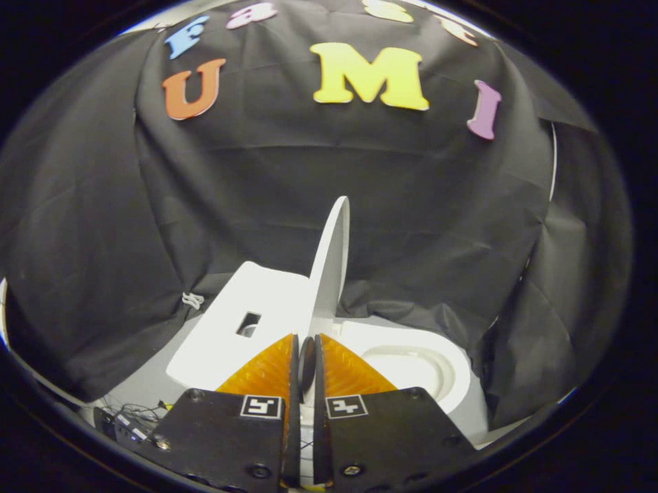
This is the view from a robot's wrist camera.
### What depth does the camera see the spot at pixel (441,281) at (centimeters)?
101.6 cm

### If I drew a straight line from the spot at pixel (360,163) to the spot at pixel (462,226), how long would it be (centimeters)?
54.5 cm

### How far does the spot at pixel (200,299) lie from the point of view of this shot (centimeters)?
122.0 cm

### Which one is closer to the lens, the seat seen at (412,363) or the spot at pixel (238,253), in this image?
the seat seen at (412,363)

